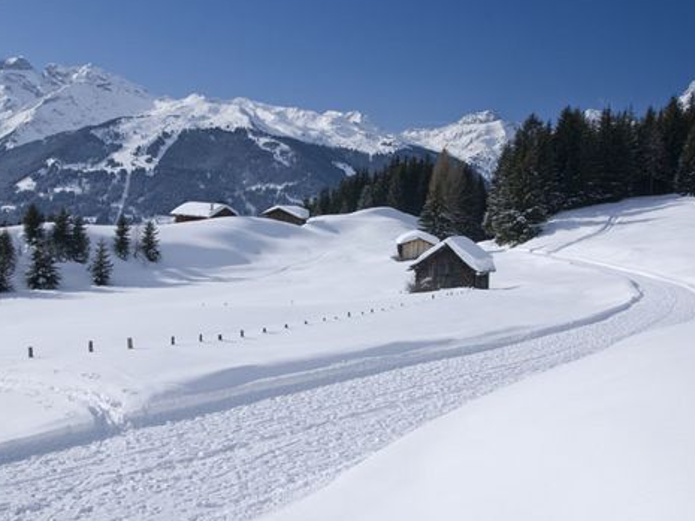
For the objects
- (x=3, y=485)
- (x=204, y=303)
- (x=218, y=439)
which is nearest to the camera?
(x=3, y=485)

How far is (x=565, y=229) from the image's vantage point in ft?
214

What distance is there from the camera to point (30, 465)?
10.1 m

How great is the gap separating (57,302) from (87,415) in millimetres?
39238

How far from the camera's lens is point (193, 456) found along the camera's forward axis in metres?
10.4

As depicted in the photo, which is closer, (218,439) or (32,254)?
(218,439)

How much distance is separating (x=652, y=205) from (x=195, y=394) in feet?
231

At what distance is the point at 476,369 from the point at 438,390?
8.69ft

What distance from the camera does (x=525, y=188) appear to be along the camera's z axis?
65437 mm

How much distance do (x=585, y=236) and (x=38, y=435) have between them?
196ft

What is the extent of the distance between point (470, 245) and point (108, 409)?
36483mm

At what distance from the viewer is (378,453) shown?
9919mm

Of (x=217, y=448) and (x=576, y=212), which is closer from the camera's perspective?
(x=217, y=448)

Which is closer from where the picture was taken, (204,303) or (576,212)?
(204,303)

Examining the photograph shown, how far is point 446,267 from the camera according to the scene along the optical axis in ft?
146

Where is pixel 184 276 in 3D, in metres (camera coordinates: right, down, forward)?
(-19.47, 1.96, 65.84)

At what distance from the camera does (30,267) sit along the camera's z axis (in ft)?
184

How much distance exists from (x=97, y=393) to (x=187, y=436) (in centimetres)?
376

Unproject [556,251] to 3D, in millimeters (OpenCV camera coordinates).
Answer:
(22646, -969, 58528)

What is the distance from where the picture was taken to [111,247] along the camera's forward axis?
69626 mm

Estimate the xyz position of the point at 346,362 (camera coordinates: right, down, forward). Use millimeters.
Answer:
(-37, 3243, 17478)

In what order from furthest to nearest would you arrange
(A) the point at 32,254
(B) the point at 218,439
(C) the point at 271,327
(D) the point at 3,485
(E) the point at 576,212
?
(E) the point at 576,212 > (A) the point at 32,254 > (C) the point at 271,327 > (B) the point at 218,439 > (D) the point at 3,485

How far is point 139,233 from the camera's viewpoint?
75.2 metres
